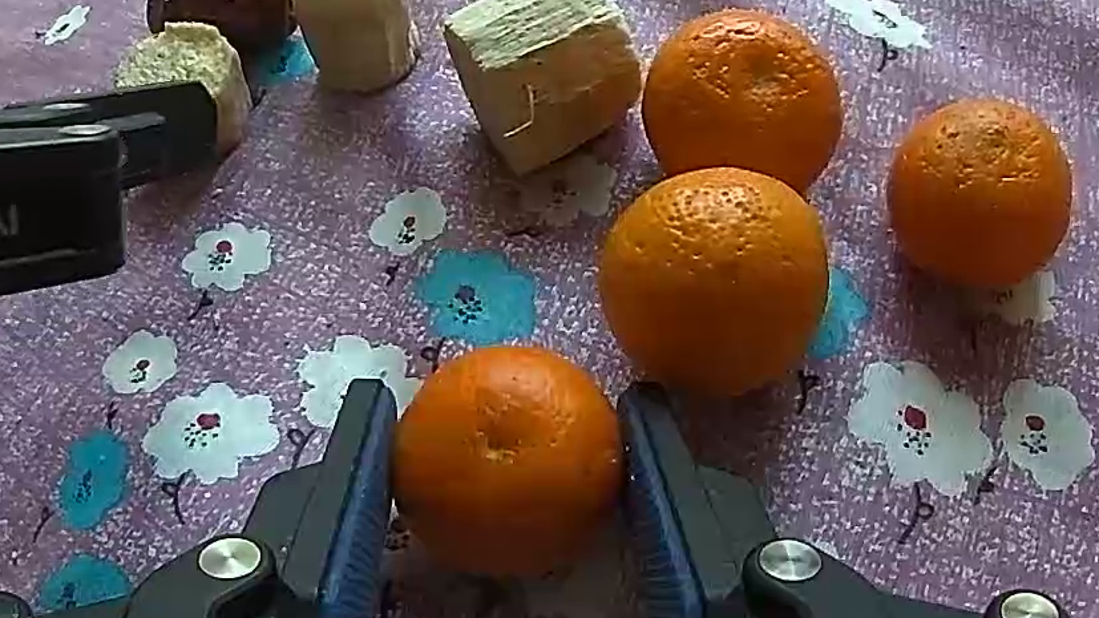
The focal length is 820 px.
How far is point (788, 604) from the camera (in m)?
0.07
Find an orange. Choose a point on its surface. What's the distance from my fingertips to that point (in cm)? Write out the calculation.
Where the fingertips would meet: at (506, 417), depth ≈ 12.9 cm
Orange: at (712, 273), depth ≈ 11.0 cm
Ahead = object depth - fingertip depth = 11.0 - 12.9 = -1.9 cm
Right of the fingertips ≈ 2.9 cm
Down from the fingertips ≈ -2.5 cm
Distance = sqrt(ahead^2 + right^2 + down^2) = sqrt((-1.9)^2 + 2.9^2 + (-2.5)^2) = 4.3 cm
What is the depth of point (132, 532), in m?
0.13
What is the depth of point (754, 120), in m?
0.13
